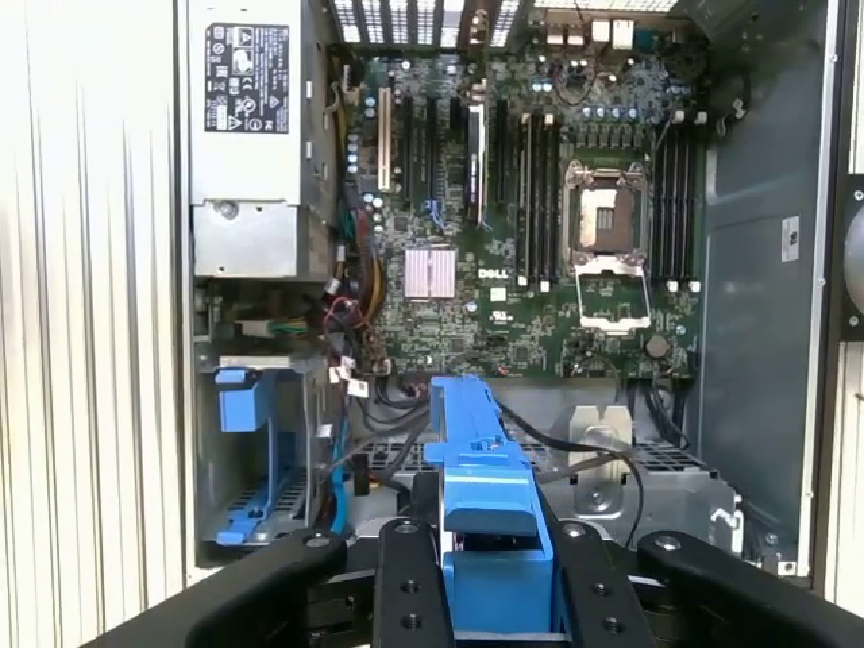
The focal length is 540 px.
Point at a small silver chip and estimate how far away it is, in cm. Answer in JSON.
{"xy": [429, 269], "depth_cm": 47.7}
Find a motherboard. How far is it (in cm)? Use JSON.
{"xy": [527, 181], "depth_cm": 47.6}
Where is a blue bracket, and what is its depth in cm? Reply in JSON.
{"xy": [500, 560], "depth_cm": 10.5}
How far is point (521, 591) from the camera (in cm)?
10.5
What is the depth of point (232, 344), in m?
0.358
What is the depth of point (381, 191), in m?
0.470
